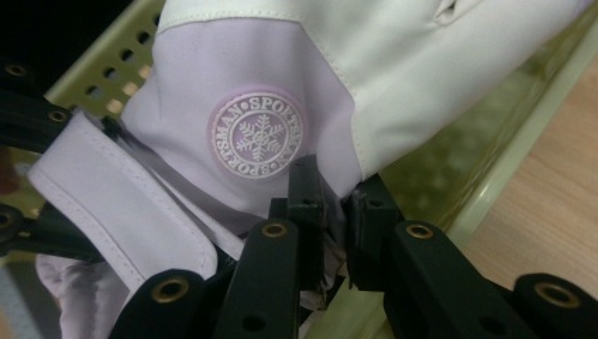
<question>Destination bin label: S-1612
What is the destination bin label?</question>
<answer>The destination bin label is S-1612.</answer>
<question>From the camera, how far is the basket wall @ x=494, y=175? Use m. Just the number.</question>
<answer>0.097</answer>
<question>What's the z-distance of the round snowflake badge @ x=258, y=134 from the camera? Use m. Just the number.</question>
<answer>0.088</answer>
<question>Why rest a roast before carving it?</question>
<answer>Resting lets the juices settle so the meat stays moist when cut.</answer>
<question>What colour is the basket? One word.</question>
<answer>Green</answer>
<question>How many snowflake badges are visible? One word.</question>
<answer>One</answer>
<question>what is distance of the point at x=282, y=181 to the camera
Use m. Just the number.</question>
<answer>0.095</answer>
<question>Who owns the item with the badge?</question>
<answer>Can't tell from the photo.</answer>
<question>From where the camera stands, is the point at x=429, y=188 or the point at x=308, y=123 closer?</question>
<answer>point at x=308, y=123</answer>
